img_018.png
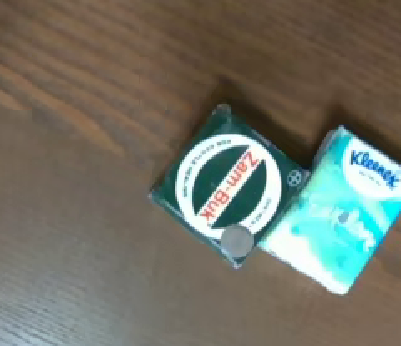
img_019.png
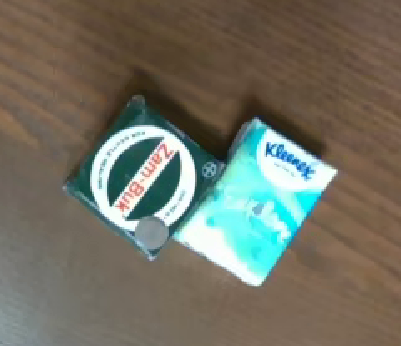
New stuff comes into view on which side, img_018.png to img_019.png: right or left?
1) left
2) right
2
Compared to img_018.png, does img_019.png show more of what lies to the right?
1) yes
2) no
1
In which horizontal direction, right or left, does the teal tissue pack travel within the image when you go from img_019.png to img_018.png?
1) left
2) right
2
